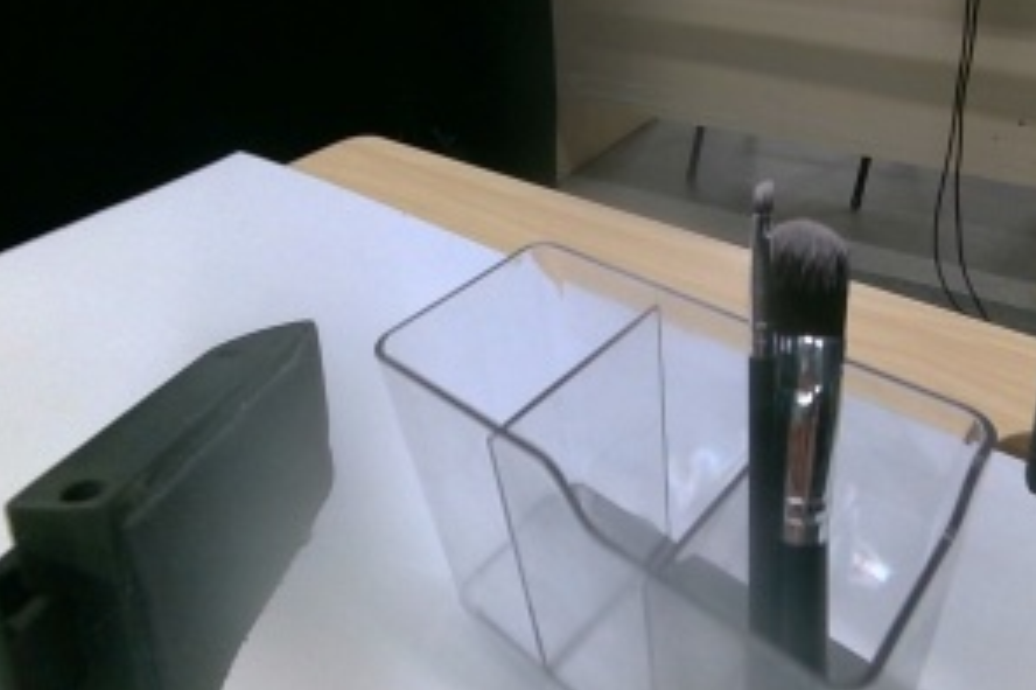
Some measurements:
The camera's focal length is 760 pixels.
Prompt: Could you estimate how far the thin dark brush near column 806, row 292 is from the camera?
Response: Around 16.2 cm

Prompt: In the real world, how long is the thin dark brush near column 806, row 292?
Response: Around 2.4 cm

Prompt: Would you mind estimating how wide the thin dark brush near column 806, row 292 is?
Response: Around 1.6 cm

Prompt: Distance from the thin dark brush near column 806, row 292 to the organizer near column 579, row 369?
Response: Around 5.4 cm

